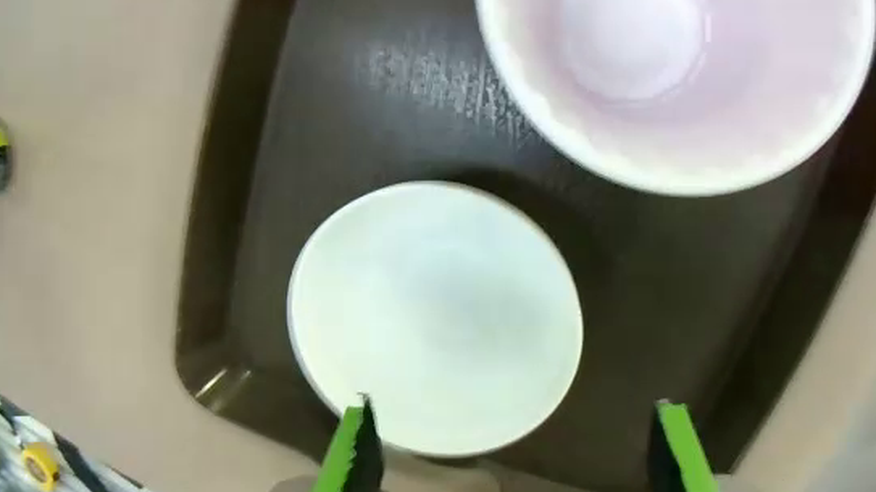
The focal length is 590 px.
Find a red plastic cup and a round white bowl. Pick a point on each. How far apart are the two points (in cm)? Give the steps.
Red plastic cup: at (676, 23), depth ≈ 21.7 cm
Round white bowl: at (436, 318), depth ≈ 21.9 cm
Gap across the image ≈ 15.2 cm
Depth gap = 21.9 - 21.7 = 0.2 cm
Distance = √(gap across the image² + depth gap²) = √(15.2² + 0.2²) = 15.2 cm
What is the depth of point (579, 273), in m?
0.264
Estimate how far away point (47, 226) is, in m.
0.283
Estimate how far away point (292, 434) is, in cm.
28.6
